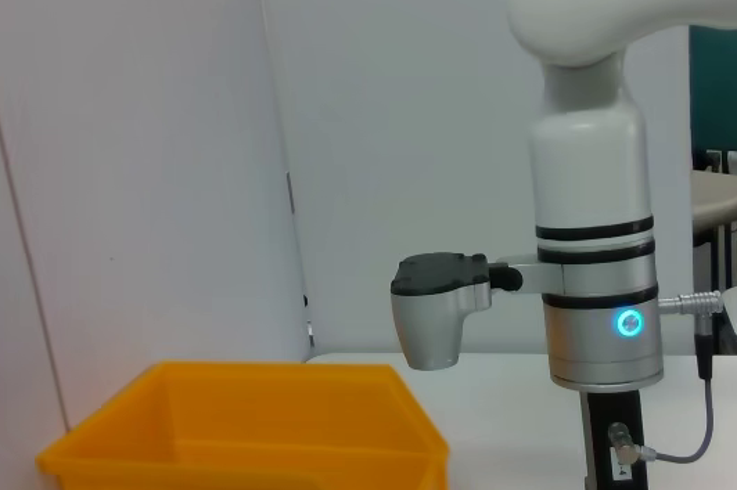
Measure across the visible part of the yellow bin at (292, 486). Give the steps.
True size ≈ 25.1 cm
Edges: (39, 463), (445, 463)
Size in pixels = 445 - 39 = 406 px
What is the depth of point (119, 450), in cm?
56.0
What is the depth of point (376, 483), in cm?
58.5
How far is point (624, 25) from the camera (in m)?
0.389
